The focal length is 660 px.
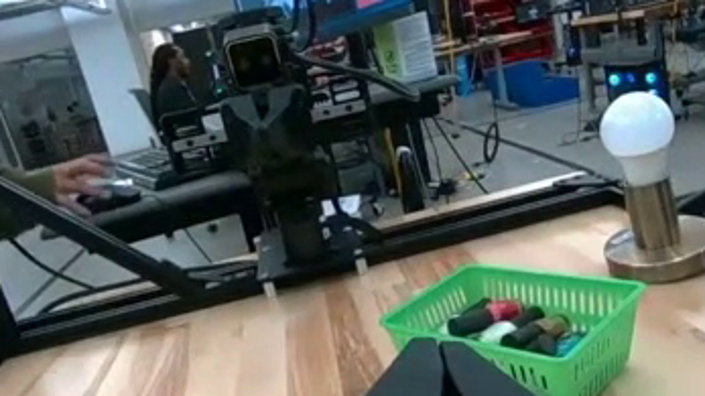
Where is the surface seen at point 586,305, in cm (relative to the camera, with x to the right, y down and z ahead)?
(17.4, 8.0, 47.9)

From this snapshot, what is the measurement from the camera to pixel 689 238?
565mm

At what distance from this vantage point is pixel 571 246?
67.2cm

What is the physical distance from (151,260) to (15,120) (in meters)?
4.225

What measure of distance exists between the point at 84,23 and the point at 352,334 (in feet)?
14.410

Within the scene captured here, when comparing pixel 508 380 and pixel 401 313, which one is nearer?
pixel 508 380

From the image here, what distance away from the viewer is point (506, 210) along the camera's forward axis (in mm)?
822

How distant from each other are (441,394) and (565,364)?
321 mm

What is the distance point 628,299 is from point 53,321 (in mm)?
634

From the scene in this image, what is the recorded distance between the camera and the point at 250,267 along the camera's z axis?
78.1cm

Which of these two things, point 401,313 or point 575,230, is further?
point 575,230

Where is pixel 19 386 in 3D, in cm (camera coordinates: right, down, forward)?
(-32.7, 18.6, 64.1)

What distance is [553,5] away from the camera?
4.747 meters

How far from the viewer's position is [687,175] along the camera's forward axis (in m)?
3.426

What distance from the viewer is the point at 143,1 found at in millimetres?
4513

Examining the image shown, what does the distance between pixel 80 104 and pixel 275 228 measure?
4.063 metres

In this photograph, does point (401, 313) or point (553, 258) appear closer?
point (401, 313)

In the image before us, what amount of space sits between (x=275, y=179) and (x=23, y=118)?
14.057 feet

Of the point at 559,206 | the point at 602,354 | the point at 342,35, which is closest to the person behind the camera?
the point at 602,354

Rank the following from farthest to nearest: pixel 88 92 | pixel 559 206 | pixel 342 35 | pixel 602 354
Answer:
pixel 88 92, pixel 342 35, pixel 559 206, pixel 602 354

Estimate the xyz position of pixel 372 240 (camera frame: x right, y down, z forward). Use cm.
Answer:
(2.5, 5.3, 79.5)

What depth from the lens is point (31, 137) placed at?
4.454 meters

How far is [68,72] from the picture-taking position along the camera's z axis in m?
4.452
